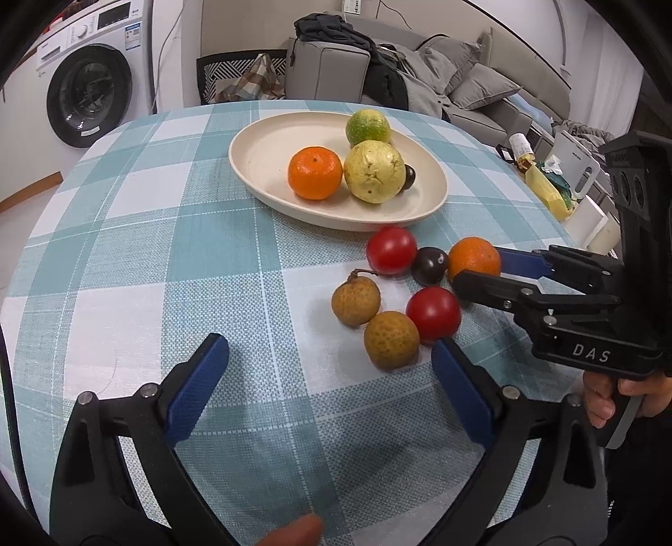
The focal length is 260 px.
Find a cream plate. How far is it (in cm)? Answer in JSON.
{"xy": [262, 150], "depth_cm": 23.0}
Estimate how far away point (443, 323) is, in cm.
12.0
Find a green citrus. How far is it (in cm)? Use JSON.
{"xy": [367, 124], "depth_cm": 22.7}
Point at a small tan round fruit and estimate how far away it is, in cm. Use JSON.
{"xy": [390, 334], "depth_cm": 11.2}
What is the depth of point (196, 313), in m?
0.128
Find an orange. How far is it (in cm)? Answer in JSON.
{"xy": [316, 169], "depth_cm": 17.1}
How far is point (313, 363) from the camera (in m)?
0.123
